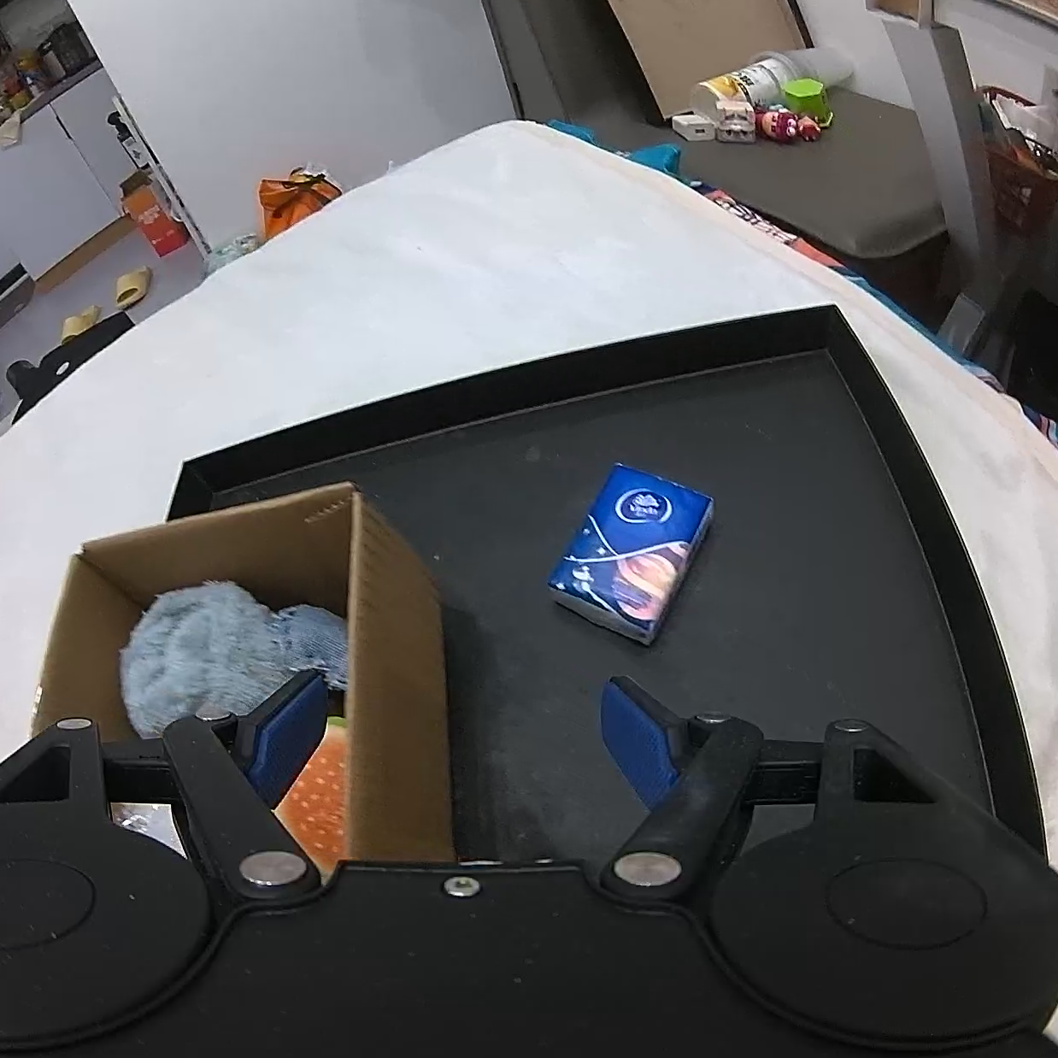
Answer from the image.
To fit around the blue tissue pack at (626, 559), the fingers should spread 0.047 metres.
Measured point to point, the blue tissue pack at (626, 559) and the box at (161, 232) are 1.913 metres apart.
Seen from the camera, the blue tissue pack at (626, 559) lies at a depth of 0.246 metres.
